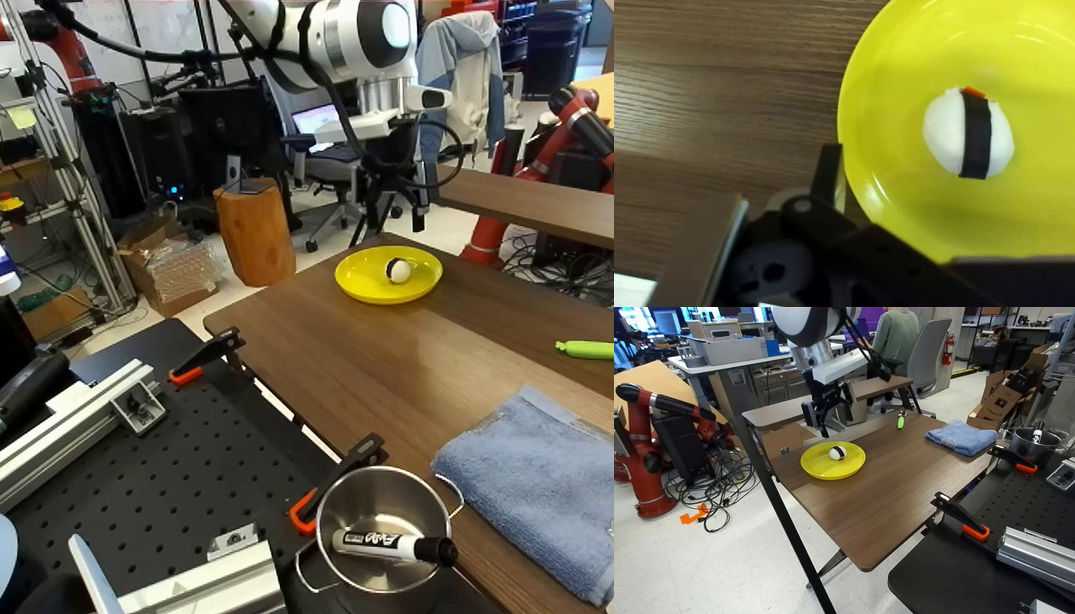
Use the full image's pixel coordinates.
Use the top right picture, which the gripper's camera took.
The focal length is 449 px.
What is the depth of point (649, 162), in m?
0.305
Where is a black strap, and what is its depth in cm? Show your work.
Position in the image: (977, 136)
Edges: (974, 178), (976, 96)
Size in the image = sqrt((976 - 974)**2 + (178 - 96)**2) = 82 px
Physical size ~ 4.4 cm
Depth = focal length * physical size / size in the image = 449 * 4.4 / 82 = 24.1 cm
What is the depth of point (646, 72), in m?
0.292
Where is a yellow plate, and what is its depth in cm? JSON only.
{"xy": [1061, 71], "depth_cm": 24.8}
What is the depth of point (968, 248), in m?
0.275
